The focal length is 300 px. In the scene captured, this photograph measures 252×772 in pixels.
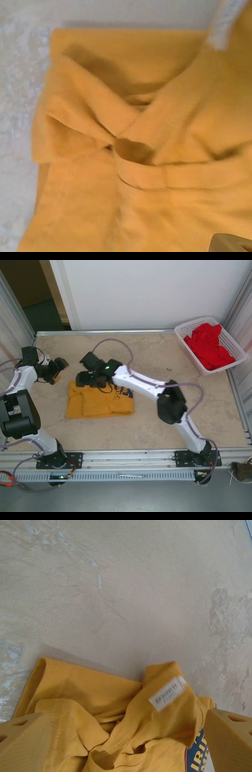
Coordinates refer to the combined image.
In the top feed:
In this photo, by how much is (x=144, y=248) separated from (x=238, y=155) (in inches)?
3.51

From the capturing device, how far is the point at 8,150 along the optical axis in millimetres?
268

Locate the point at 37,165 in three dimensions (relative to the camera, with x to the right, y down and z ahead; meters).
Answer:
(-0.079, 0.035, 0.255)

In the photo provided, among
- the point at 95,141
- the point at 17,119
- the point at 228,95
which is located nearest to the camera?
the point at 228,95

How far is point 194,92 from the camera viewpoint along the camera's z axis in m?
0.190

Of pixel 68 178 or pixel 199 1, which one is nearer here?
pixel 199 1

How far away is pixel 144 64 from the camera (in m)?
0.212

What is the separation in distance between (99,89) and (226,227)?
12.2cm

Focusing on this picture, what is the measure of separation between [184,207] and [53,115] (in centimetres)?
11.1

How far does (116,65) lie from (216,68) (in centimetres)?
6.8

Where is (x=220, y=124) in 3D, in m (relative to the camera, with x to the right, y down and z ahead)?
(0.058, -0.001, 0.191)

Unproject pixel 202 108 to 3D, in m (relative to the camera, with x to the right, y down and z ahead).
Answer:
(0.047, -0.011, 0.191)

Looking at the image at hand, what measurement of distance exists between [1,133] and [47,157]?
0.079m

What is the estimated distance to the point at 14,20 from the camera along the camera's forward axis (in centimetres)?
26.4

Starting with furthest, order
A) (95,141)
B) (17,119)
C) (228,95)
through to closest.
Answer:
(17,119) > (95,141) > (228,95)

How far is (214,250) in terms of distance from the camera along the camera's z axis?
9.1cm

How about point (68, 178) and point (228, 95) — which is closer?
point (228, 95)

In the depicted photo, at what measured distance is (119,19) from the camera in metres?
0.224

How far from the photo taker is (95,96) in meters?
0.208

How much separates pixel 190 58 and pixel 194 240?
0.118m

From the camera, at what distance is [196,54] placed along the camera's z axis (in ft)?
0.650

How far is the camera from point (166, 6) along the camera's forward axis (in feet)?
0.688

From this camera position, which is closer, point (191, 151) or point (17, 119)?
point (191, 151)
